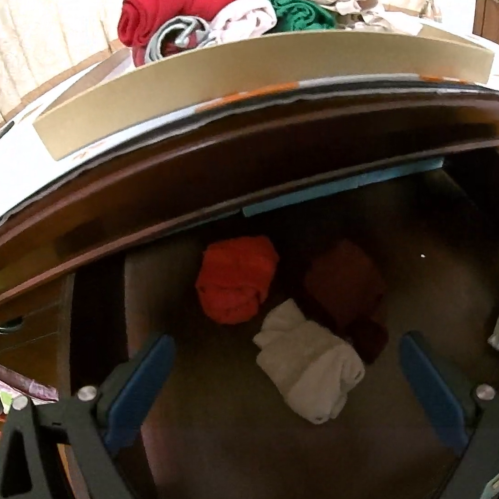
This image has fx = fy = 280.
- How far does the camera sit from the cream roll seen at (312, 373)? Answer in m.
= 0.159
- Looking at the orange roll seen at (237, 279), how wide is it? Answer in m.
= 0.057
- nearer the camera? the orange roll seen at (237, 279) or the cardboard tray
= cardboard tray
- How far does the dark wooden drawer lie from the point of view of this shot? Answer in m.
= 0.153
